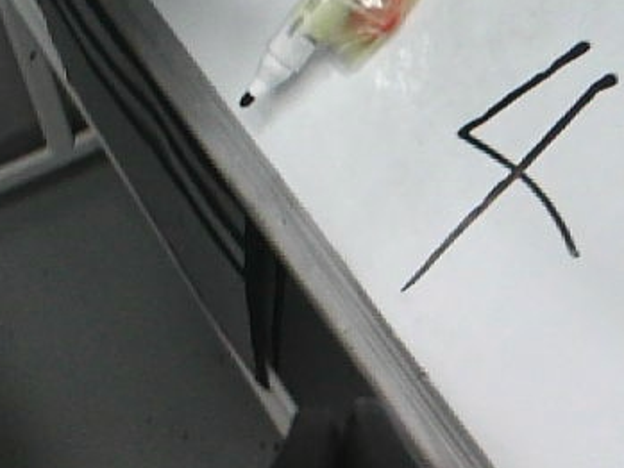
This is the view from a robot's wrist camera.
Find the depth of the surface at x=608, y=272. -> 27.3cm
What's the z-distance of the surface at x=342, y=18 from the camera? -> 32.2cm
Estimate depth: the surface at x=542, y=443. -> 28.1cm
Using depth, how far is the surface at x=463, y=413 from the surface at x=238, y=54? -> 17.8cm
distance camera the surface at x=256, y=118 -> 36.4cm
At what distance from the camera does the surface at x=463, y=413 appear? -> 29.6cm
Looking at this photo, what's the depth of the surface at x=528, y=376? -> 28.6cm
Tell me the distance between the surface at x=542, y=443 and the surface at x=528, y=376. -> 2.2cm
